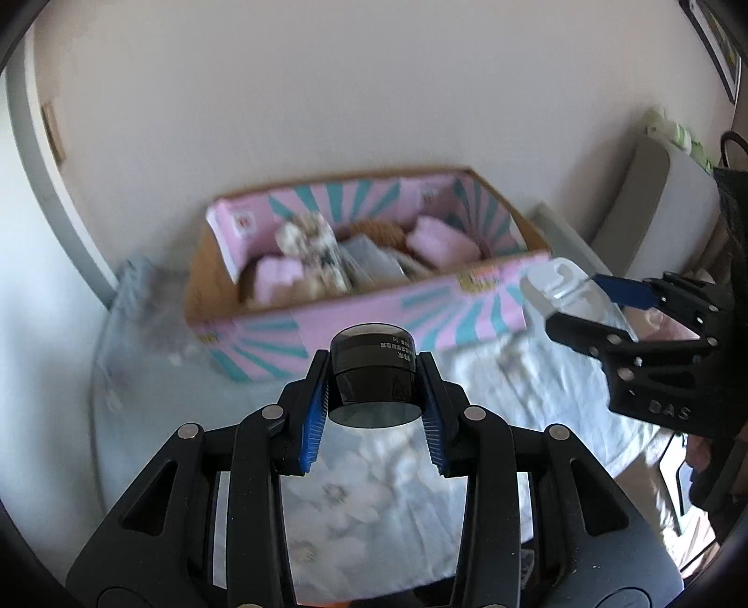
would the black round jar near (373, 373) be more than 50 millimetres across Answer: No
